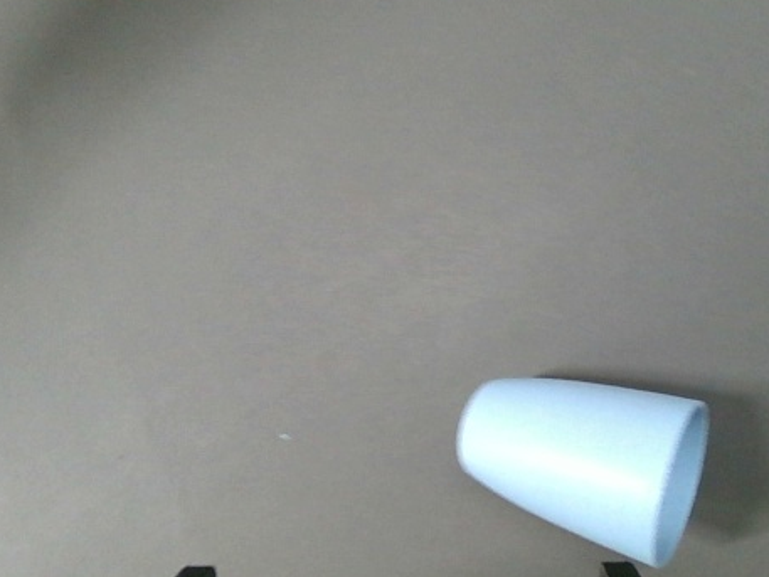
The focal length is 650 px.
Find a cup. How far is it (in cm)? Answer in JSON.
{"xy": [586, 468], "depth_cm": 28.0}
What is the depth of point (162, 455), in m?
0.526
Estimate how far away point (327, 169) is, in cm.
40.8
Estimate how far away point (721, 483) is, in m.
0.324
